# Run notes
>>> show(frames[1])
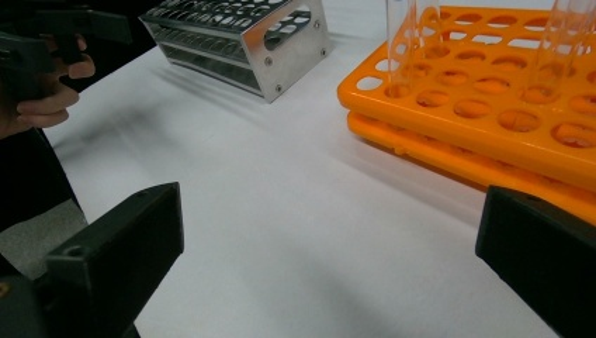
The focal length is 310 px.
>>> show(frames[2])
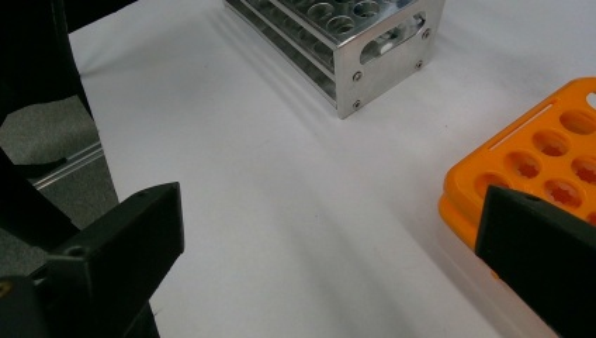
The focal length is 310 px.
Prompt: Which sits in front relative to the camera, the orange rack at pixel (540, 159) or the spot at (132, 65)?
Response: The orange rack at pixel (540, 159) is closer.

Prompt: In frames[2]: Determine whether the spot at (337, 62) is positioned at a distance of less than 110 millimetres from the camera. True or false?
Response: False.

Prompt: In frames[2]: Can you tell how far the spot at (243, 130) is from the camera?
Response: Its depth is about 276 millimetres.

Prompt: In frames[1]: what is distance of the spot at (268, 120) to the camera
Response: Roughly 295 millimetres from the viewpoint.

